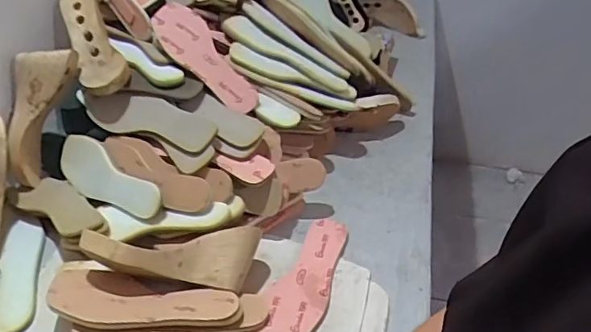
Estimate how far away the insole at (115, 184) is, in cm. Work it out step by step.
Opposite edges: (63, 145), (155, 215)
Actual span ≈ 17.9 cm
Apparent span = √((155 - 63)² + (215 - 145)²) = 116 px
Focal length ≈ 520 px
Depth = focal length · actual span / apparent span = 520 · 17.9 / 116 = 80.2 cm
